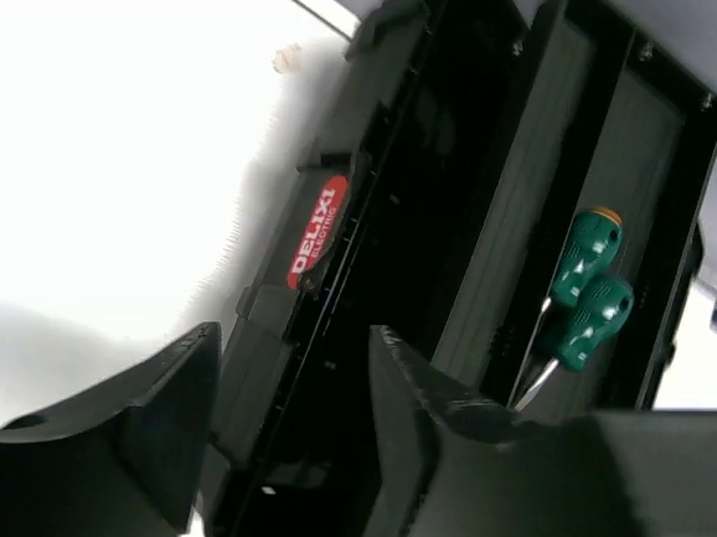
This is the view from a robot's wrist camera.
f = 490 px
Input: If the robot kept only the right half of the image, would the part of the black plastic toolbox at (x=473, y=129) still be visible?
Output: yes
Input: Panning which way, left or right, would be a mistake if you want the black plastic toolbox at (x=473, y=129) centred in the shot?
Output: left
